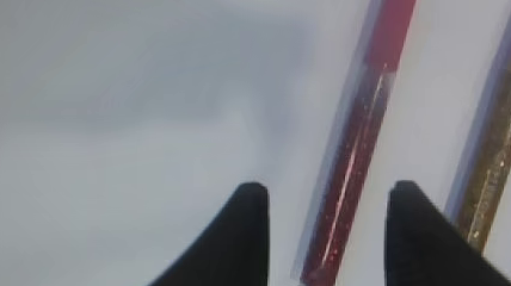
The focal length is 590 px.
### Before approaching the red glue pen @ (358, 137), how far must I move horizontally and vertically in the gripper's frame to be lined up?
right: 1.3 cm and down: 3.3 cm

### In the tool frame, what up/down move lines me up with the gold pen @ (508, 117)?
down: 2.5 cm

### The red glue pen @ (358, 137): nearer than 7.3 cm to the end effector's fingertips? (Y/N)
N

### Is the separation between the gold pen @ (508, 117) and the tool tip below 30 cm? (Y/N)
Y

